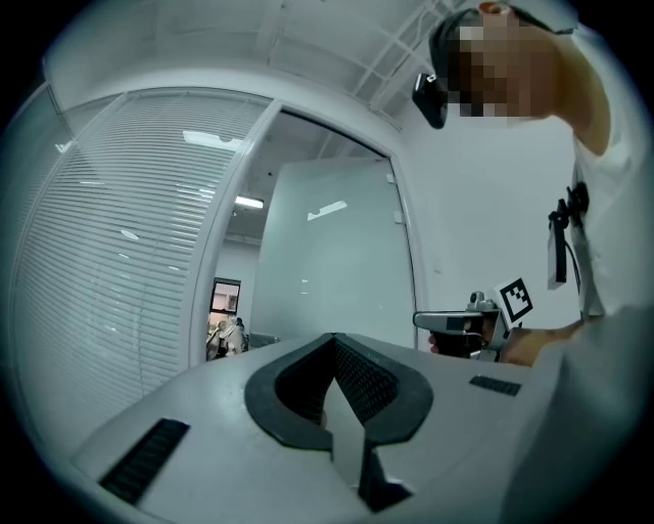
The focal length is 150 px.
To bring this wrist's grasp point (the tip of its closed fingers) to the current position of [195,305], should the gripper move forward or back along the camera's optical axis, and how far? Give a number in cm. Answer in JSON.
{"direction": "forward", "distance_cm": 19.9}

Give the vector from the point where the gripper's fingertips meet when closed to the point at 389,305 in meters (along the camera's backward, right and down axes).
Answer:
(-0.522, 0.261, 0.144)

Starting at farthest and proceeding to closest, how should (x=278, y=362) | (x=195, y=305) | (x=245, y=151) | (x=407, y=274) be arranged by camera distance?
(x=407, y=274) > (x=245, y=151) > (x=195, y=305) > (x=278, y=362)

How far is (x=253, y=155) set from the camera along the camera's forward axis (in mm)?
499

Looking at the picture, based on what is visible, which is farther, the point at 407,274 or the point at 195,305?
the point at 407,274

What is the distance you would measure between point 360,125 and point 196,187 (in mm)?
1130

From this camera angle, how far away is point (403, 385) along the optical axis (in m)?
0.049

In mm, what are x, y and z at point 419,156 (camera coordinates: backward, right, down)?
(-1074, 791, -904)

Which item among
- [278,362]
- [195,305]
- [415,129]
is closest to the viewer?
[278,362]

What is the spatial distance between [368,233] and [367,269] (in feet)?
0.558

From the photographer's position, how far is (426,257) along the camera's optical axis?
77.0 centimetres

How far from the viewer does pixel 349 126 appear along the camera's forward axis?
830 mm

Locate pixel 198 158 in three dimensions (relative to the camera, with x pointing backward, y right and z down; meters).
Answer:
(-0.392, -0.460, -0.364)

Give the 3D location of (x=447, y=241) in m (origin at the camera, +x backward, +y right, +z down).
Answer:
(-0.799, 0.722, -0.117)

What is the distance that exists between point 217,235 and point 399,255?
2.485ft

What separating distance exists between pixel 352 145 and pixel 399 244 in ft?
2.347

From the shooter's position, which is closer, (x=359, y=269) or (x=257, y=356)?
(x=257, y=356)

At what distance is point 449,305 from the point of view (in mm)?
709

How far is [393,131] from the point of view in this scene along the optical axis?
1.196 m

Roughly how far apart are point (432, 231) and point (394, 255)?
427 mm

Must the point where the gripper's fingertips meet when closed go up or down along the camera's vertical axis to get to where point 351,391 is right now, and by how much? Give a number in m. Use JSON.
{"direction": "down", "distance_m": 0.029}

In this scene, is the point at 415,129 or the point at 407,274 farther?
the point at 415,129

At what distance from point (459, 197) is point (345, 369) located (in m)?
1.145

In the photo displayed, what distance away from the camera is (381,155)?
0.960 m

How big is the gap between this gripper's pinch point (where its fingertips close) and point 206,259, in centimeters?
40.9

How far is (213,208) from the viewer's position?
383 millimetres

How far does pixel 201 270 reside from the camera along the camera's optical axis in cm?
33.6
